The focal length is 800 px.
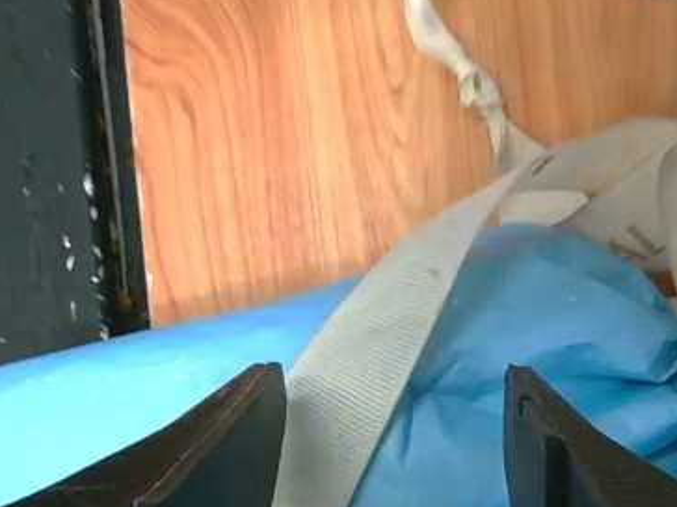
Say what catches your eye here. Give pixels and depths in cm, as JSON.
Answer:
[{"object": "ribbon", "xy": [374, 331], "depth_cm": 15.2}]

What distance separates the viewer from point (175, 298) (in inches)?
9.40

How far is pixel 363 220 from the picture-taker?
0.764ft

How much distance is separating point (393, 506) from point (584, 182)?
91 millimetres

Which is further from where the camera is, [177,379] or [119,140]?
[119,140]

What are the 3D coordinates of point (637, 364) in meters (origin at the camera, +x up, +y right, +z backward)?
(-0.023, 0.062, -0.160)

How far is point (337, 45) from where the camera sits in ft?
0.791

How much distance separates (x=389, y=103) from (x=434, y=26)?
0.082 ft

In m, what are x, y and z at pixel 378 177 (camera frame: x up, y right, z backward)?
(0.022, 0.012, -0.234)

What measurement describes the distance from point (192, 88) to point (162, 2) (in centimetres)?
2.9

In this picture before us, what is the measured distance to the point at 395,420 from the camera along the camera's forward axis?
0.489 ft

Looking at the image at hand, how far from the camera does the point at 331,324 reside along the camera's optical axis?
0.156 meters

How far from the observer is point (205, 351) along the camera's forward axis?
0.563 feet

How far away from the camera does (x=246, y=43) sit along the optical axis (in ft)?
0.807

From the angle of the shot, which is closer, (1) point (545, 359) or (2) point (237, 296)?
(1) point (545, 359)

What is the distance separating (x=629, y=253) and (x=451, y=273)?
5.6 centimetres

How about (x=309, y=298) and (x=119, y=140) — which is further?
(x=119, y=140)

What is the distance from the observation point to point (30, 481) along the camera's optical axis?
0.174m
